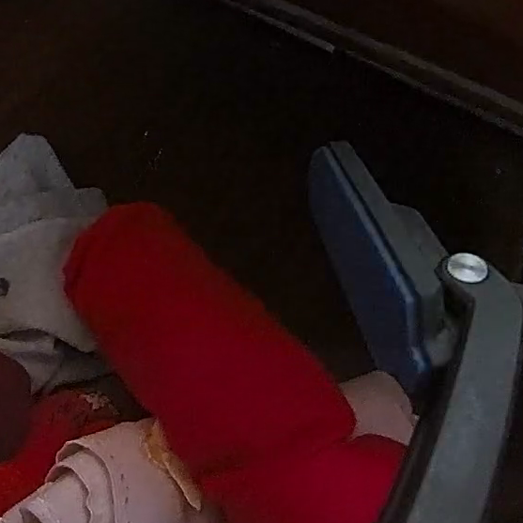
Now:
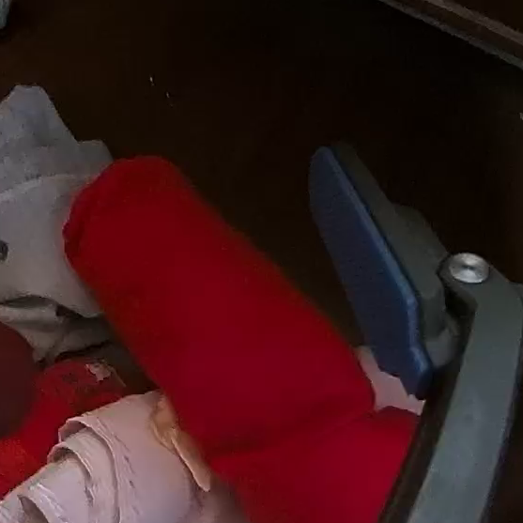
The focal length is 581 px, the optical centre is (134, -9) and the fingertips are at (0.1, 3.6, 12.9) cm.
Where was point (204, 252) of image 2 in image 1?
[196, 288]
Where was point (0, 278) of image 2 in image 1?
[1, 312]
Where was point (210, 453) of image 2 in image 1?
[201, 474]
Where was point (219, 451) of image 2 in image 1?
[209, 472]
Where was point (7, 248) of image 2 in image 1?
[7, 285]
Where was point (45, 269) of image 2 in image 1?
[44, 304]
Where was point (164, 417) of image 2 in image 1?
[157, 441]
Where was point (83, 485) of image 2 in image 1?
[81, 501]
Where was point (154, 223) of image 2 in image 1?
[149, 261]
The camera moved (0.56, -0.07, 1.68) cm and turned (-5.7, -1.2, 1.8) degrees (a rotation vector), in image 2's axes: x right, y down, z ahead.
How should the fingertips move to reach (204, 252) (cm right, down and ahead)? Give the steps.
Match in image 1: (196, 288)
Lens distortion: too large to triangulate
Depth by eye ≈ 17.0 cm
Right of the camera ≈ 2.2 cm
Down from the camera ≈ 8.3 cm
Offset = (right, down, depth) - fingertips = (2.2, 8.3, 17.0) - (0.1, 3.6, 12.9) = (2.1, 4.7, 4.1) cm
Is that point where the fingertips would close? no
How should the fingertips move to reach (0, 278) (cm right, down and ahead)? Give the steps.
Match in image 1: (1, 312)
Lens distortion: too large to triangulate
Depth by eye ≈ 19.8 cm
Right of the camera ≈ -5.1 cm
Down from the camera ≈ 11.0 cm
Offset = (right, down, depth) - fingertips = (-5.1, 11.0, 19.8) - (0.1, 3.6, 12.9) = (-5.2, 7.4, 6.9) cm
Is that point where the fingertips would close? no
